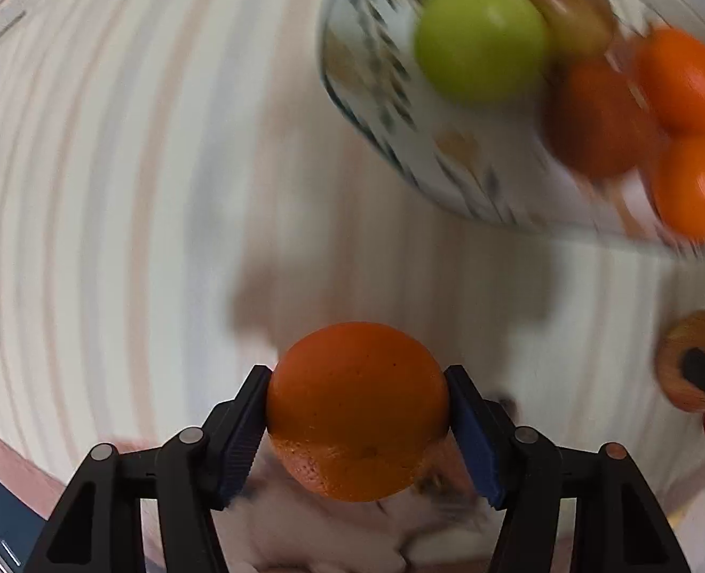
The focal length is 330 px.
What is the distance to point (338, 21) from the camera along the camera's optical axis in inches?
4.04

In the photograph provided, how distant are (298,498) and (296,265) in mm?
117

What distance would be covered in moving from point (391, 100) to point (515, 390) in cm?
14.3

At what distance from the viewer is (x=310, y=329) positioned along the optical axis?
13.5 centimetres

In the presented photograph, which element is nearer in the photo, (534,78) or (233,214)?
(534,78)

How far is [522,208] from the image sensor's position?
11.1cm

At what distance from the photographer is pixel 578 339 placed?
0.138 m

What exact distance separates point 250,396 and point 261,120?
0.114 meters

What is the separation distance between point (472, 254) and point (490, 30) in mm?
91

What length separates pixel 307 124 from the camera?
13.0cm

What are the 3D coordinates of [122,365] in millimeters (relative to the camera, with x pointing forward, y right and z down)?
(135, -119, 41)

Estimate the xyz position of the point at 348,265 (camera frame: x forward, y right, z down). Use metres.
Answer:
(0.134, -0.002, -0.009)

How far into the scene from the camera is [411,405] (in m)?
0.090

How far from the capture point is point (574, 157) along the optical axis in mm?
97

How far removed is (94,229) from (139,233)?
0.034m

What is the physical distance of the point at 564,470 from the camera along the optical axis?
6.1cm

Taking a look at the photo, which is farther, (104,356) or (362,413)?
(104,356)

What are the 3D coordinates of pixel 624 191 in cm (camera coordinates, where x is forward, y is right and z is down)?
(12.5, 14.6, -5.1)

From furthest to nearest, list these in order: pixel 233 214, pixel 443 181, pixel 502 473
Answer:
pixel 233 214 > pixel 443 181 > pixel 502 473

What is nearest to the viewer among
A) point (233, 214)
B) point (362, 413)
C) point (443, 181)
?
point (362, 413)

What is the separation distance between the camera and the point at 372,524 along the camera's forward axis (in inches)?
5.61

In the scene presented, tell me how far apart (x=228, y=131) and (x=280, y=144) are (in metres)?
0.027

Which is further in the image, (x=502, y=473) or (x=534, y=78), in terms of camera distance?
(x=534, y=78)
